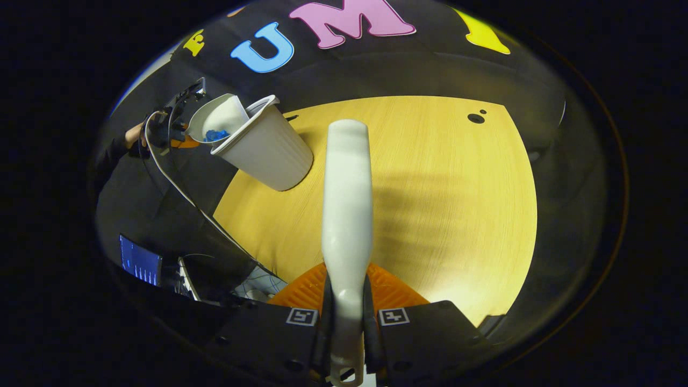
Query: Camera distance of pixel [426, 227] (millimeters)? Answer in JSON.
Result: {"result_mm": 275}
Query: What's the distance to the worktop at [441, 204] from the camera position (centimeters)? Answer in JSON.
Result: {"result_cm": 28.1}
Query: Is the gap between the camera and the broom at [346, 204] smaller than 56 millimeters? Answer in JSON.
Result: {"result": false}
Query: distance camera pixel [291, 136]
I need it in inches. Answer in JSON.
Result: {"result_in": 15.0}
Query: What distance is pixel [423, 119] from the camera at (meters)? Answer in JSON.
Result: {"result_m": 0.385}
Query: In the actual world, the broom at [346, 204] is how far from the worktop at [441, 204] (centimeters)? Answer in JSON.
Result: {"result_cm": 24.5}
